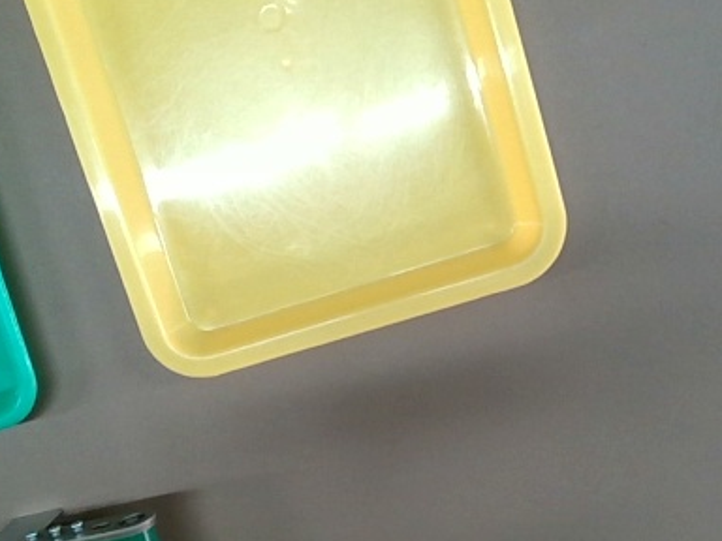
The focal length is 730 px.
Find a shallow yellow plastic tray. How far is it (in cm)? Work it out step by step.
Location: (281, 44)
Endpoints: (71, 129), (508, 2)
Size in pixels = √((508 - 71)² + (129 - 2)²) = 455 px
Real size ≈ 26.3 cm
Distance from the camera = focal length × real size / size in pixels = 730 × 26.3 / 455 = 42.2 cm
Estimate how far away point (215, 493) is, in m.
0.491
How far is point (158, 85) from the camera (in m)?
0.448
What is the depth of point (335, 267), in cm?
46.3
